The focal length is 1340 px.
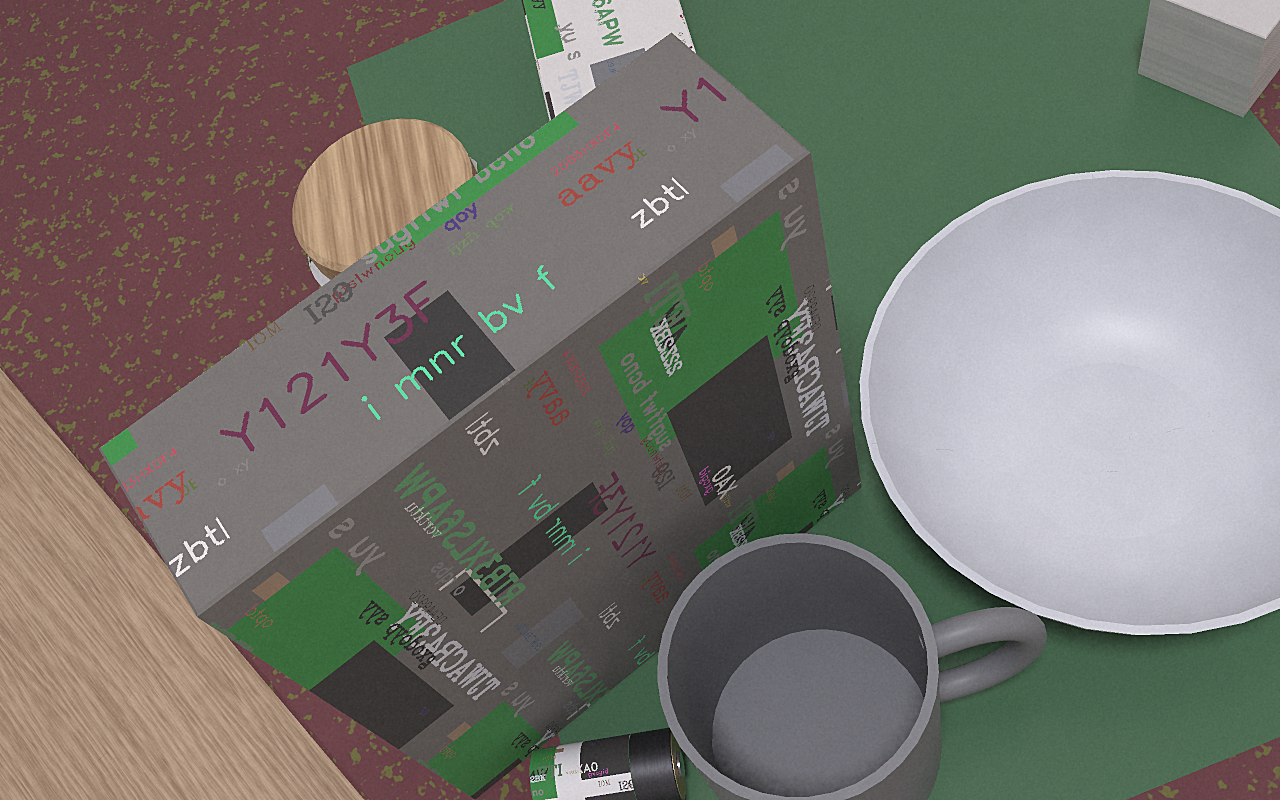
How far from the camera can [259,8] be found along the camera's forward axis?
0.707 m

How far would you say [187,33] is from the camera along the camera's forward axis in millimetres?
709

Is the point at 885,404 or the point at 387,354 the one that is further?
the point at 885,404

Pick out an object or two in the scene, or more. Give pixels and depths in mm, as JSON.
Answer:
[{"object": "battery", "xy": [611, 769], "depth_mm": 453}, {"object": "mug", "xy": [821, 672], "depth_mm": 476}]

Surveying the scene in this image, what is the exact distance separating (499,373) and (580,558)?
10.2 centimetres

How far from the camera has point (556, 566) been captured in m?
0.399

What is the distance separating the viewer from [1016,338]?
51.4 centimetres

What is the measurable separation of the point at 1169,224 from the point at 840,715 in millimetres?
216

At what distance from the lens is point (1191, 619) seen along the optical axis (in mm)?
423

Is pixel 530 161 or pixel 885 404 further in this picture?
pixel 885 404

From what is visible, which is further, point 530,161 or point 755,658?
point 755,658

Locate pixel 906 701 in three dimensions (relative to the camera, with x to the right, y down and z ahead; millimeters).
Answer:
(93, 105, 465)

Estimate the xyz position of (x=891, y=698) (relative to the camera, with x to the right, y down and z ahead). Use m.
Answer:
(0.088, 0.104, 0.467)

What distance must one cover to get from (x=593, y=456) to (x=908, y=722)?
6.71 inches

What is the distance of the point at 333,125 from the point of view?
65.6cm

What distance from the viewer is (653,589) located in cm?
45.4

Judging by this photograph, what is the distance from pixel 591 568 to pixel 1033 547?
6.61 inches

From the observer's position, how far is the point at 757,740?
0.469m
